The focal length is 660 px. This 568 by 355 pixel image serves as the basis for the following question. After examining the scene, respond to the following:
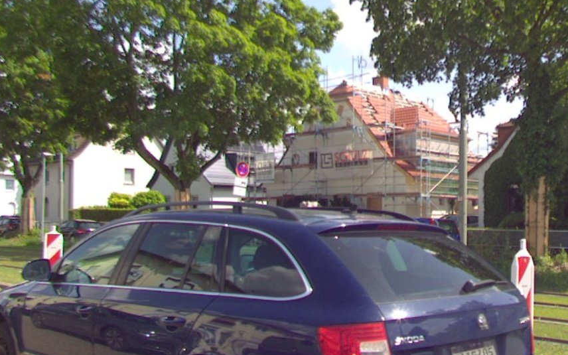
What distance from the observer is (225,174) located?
54.0 metres

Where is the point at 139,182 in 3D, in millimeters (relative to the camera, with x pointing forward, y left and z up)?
(68553, 13905, -565)

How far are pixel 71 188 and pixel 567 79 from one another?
176ft

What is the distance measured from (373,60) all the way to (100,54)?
11940 mm

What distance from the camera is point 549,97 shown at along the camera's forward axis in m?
16.0

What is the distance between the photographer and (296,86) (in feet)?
92.5

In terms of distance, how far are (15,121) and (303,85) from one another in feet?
65.0

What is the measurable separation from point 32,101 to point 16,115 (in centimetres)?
152

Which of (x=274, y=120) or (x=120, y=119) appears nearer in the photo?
(x=120, y=119)

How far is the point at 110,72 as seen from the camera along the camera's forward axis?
27.9 meters

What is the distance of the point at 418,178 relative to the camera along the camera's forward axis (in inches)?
1448

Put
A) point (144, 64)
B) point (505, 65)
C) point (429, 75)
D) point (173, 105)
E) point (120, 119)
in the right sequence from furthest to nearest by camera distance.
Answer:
point (144, 64), point (120, 119), point (173, 105), point (429, 75), point (505, 65)

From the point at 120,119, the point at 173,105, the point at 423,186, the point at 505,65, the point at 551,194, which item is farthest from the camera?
the point at 423,186

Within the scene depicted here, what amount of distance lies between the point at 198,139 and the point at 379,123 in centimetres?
1436

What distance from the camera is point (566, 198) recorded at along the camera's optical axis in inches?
946

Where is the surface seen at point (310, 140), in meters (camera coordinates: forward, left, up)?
(43.28, -1.87, 2.35)

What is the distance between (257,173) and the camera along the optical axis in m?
45.7

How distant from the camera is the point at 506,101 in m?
21.0

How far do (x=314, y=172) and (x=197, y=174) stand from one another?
14614 millimetres

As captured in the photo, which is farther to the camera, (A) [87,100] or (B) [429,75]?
(A) [87,100]

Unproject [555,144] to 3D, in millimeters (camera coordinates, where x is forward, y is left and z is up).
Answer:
(15901, -6826, 839)

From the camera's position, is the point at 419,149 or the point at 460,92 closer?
the point at 460,92

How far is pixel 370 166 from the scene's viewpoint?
3779 cm
